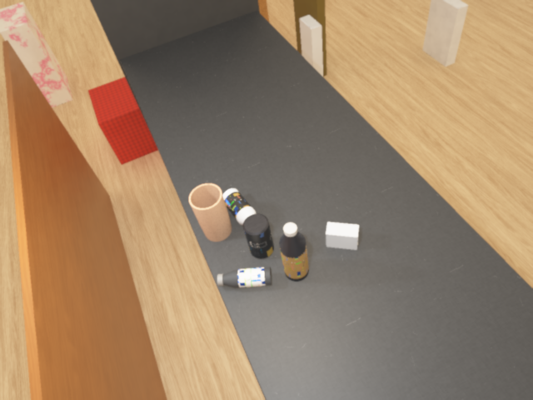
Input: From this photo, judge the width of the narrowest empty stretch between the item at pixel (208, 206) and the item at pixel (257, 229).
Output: 0.072 m.
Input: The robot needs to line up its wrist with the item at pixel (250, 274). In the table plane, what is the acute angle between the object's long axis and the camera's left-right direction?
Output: 1°.
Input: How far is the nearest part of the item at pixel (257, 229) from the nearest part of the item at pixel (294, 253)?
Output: 0.052 m.
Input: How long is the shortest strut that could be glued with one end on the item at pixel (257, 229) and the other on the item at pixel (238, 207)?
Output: 0.020 m.
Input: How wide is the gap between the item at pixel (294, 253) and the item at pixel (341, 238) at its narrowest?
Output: 0.074 m.
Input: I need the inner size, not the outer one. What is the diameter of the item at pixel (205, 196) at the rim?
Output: 0.079 m.
